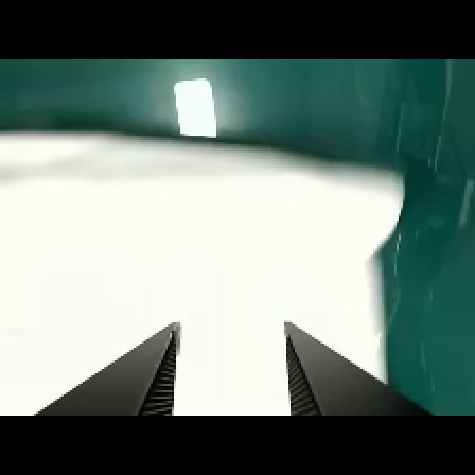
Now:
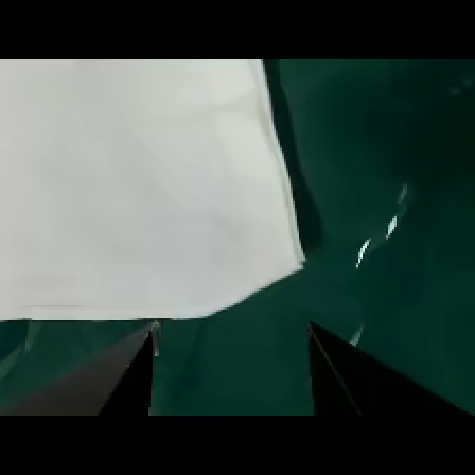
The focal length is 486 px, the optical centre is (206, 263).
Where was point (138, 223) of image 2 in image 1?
out of view
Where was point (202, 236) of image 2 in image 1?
out of view
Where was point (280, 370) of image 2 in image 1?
out of view
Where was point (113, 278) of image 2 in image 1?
out of view
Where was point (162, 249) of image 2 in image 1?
out of view
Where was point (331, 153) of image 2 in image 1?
out of view
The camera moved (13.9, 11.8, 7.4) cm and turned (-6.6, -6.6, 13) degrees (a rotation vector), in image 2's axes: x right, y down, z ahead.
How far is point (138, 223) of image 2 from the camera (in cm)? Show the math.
Same point in image 1: out of view, so can't triangulate
Depth ≈ 27.2 cm
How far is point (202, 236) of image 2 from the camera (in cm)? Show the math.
Same point in image 1: out of view, so can't triangulate
Depth ≈ 26.3 cm
